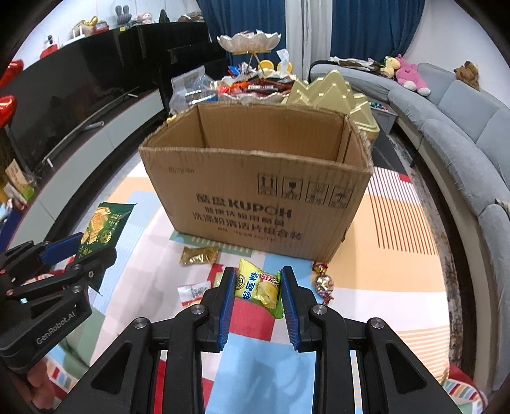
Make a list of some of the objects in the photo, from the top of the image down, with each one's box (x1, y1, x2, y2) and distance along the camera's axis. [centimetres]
white scalloped bowl: [218, 92, 287, 104]; 38.5 cm
cardboard box: [139, 104, 373, 261]; 15.4 cm
gold wrapped candy: [179, 246, 219, 266]; 25.2 cm
red silver wrapped candy: [314, 274, 334, 298]; 21.1 cm

